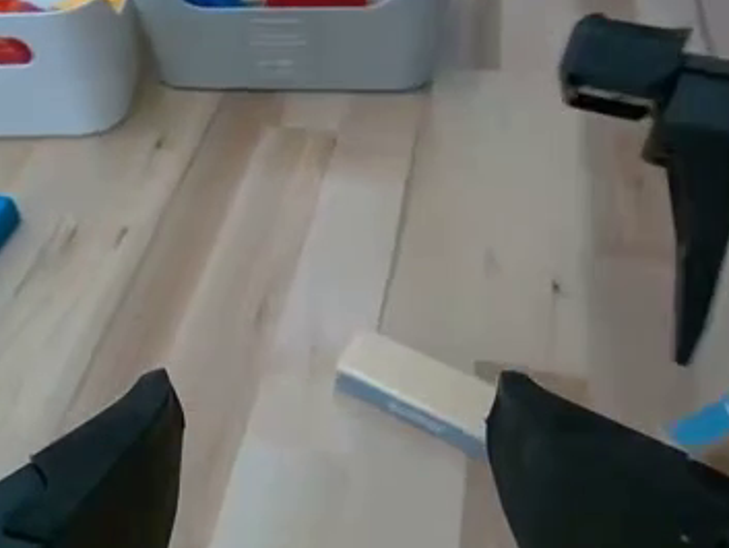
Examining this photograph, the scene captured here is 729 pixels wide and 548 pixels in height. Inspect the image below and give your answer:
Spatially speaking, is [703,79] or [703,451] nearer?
[703,79]

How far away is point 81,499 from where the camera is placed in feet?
0.201

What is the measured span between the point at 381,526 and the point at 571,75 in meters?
0.167

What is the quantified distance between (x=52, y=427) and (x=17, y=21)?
0.213 meters

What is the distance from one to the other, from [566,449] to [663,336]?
248 mm

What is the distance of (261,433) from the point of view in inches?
10.43

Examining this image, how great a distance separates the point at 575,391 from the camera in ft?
0.942

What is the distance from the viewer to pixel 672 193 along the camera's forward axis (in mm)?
235

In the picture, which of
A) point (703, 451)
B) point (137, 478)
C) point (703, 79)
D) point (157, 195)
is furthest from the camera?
point (157, 195)

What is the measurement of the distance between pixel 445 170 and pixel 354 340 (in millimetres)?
139

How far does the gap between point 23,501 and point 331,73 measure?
1.244 ft

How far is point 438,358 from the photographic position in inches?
11.56

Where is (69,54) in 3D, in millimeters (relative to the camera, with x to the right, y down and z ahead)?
(-160, -119, 346)

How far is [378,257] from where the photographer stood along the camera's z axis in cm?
33.3

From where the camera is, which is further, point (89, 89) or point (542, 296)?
point (89, 89)

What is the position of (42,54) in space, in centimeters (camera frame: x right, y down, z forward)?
(-17.4, -11.8, 34.2)

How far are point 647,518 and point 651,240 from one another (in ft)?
0.990

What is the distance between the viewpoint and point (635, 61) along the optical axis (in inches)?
8.74

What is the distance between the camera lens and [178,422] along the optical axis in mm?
95

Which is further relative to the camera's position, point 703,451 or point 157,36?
point 157,36

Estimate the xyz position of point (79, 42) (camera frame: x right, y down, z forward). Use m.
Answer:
(-0.153, -0.125, 0.344)

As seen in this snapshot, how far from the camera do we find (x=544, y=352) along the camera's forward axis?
0.299 meters

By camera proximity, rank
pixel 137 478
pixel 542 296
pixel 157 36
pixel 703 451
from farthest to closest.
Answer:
1. pixel 157 36
2. pixel 542 296
3. pixel 703 451
4. pixel 137 478
